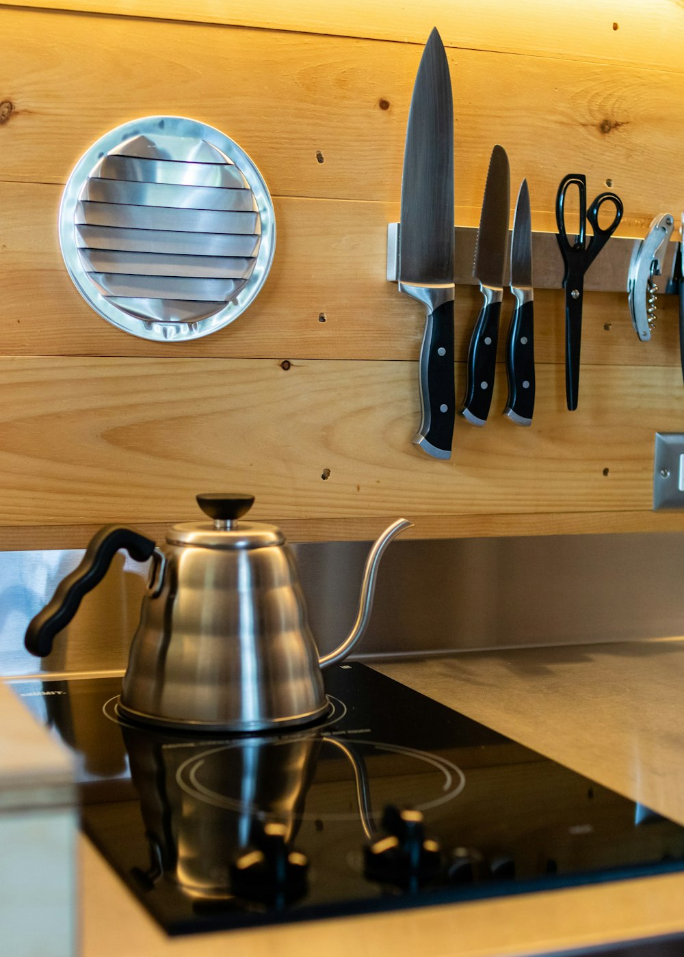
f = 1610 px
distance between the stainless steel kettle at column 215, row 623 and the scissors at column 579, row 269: 0.5 m.
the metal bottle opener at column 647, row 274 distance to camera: 1.4 m.
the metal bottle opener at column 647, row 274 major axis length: 0.1 m.
